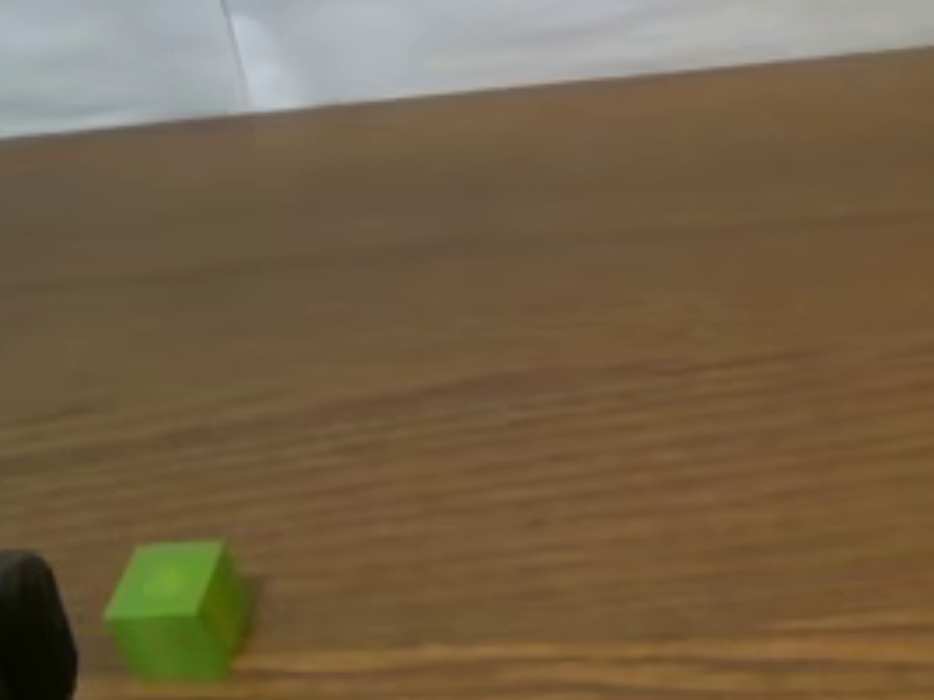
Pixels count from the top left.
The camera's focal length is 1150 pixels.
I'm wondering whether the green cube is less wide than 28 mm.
Nope
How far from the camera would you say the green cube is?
~315 mm
